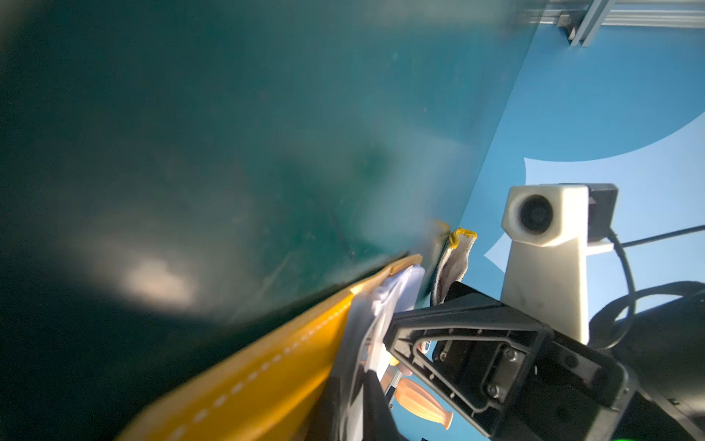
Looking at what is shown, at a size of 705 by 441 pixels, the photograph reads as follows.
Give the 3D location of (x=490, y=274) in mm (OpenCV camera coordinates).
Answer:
(337, 67, 578)

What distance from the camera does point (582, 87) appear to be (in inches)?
19.24

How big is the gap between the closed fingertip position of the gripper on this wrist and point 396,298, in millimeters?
46

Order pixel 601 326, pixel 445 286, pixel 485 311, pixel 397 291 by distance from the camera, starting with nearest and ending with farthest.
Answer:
1. pixel 397 291
2. pixel 485 311
3. pixel 601 326
4. pixel 445 286

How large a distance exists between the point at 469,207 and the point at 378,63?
0.601 m

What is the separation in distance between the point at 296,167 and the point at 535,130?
668 millimetres

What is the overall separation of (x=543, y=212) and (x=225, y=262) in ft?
0.533

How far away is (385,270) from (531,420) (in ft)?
0.374

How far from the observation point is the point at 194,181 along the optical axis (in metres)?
0.027

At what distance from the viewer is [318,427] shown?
0.068 metres

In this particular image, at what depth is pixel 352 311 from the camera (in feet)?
0.269

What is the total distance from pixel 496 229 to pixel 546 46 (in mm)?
355

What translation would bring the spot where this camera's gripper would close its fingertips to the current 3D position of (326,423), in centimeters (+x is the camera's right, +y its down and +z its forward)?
(-0.5, -0.4, -2.5)

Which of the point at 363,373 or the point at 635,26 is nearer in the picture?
the point at 363,373

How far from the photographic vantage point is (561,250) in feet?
0.446

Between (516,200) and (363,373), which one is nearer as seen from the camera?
(363,373)

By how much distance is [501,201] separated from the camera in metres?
0.557

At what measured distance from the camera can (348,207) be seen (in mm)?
61

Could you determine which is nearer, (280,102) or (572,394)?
(280,102)

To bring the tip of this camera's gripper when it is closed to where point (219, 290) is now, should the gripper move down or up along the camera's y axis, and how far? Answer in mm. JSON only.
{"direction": "up", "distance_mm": 45}

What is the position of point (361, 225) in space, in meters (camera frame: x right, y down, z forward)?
(0.004, -0.005, 0.072)

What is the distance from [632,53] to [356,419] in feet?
2.461

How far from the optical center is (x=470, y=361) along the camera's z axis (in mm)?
144

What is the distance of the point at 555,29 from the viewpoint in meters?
0.494

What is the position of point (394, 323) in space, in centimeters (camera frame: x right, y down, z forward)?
(2.5, 3.9, 13.1)

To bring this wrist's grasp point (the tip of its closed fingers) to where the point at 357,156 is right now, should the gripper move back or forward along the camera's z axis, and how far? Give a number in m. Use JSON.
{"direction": "back", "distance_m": 0.038}

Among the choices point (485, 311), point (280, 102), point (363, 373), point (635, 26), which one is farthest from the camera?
point (635, 26)
